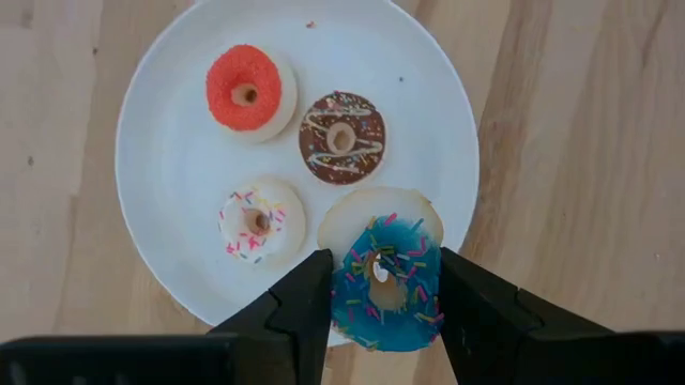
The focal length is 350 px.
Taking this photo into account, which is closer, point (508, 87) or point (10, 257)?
point (508, 87)

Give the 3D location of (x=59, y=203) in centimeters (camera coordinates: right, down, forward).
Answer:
(-18.8, 0.5, 22.5)

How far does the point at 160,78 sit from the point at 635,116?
0.850 ft

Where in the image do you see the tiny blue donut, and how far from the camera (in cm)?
(385, 282), 9.6 cm

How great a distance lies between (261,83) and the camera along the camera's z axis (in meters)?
0.180

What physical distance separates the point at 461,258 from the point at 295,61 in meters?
0.147

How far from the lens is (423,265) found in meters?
0.094

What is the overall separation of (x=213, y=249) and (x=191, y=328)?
0.061 meters

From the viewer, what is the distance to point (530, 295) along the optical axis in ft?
0.236

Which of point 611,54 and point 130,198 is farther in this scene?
point 130,198

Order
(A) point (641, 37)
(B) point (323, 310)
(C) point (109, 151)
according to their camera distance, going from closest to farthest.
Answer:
(B) point (323, 310)
(A) point (641, 37)
(C) point (109, 151)

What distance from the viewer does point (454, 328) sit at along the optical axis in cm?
8.6

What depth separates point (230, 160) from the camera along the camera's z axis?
0.662 feet

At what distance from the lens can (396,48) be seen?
0.182m

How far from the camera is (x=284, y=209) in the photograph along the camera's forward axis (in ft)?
0.635

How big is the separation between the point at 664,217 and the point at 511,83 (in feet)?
0.360

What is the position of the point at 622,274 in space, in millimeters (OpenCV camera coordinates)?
(154, 44, 190)

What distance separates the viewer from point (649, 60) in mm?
177

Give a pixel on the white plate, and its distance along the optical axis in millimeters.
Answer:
(172,160), 205 millimeters
